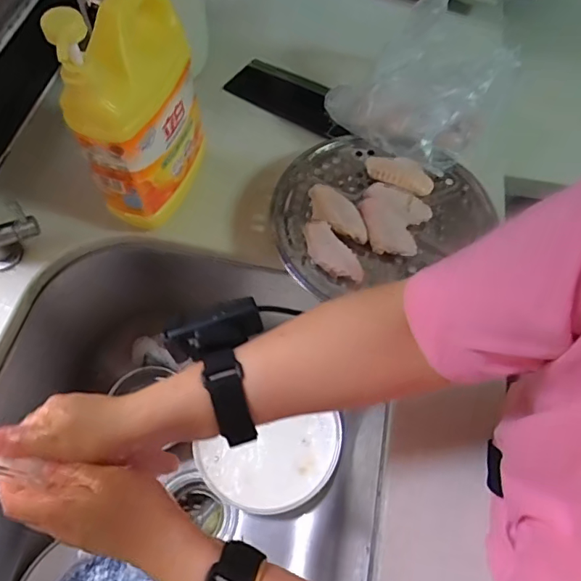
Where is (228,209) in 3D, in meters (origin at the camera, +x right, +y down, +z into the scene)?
(-0.075, -0.098, 0.586)

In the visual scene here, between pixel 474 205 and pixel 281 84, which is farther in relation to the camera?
pixel 281 84

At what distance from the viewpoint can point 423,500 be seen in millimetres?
443

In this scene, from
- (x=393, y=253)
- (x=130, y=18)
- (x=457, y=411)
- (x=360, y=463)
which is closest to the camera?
(x=130, y=18)

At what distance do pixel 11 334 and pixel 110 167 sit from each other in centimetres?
21.7

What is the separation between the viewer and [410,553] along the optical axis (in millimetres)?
419

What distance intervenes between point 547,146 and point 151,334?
716 mm

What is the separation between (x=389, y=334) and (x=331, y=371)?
0.155 ft

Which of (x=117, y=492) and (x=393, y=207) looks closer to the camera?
(x=117, y=492)

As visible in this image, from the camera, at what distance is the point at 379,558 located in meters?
0.413

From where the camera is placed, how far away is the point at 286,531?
2.082 feet

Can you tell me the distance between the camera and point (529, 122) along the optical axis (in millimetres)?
761

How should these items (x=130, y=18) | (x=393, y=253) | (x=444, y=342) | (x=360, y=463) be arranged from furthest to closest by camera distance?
1. (x=360, y=463)
2. (x=393, y=253)
3. (x=130, y=18)
4. (x=444, y=342)

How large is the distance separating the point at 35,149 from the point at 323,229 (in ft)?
1.514

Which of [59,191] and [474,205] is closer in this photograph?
[474,205]

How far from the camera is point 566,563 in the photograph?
0.949 feet

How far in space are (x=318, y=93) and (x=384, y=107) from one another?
0.479 feet

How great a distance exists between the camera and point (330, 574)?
59.5 centimetres

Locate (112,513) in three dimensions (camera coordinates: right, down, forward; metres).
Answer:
(-0.112, 0.140, 0.300)

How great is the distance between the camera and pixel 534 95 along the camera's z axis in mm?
717

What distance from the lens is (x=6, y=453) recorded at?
1.096ft

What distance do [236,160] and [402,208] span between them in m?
0.224

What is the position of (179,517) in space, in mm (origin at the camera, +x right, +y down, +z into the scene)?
(-72, 148, 312)
